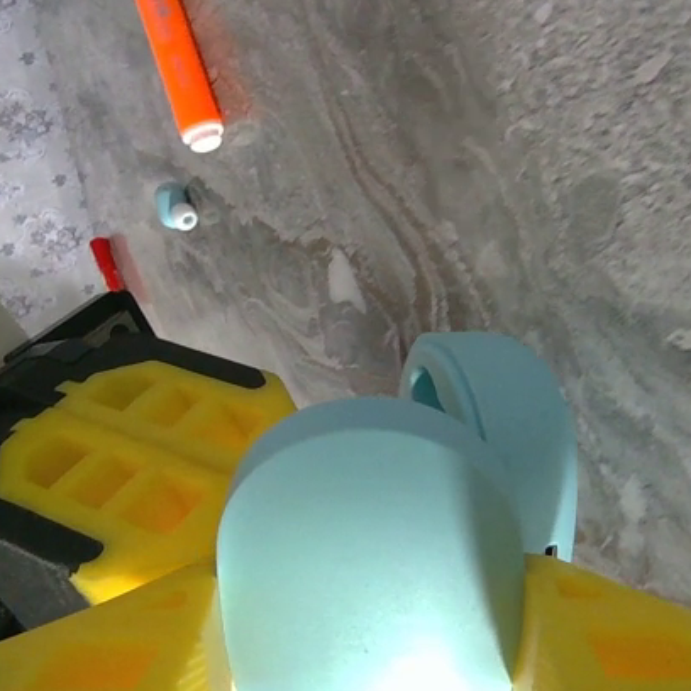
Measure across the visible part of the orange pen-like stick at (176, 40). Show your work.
Real span: about 1.6 cm
Endpoints: (152, 49), (193, 35)
Apparent span = sqrt((193 - 152)^2 + (49 - 35)^2) = 43 px
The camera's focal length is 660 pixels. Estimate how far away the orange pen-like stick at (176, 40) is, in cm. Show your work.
Depth = focal length * real span / apparent span = 660 * 1.6 / 43 = 24.6 cm
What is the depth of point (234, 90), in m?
0.23
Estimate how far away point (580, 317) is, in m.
0.12
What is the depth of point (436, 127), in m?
0.14
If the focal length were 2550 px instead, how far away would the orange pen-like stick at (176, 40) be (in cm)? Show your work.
Depth = focal length * real span / apparent span = 2550 * 1.6 / 43 = 94.9 cm
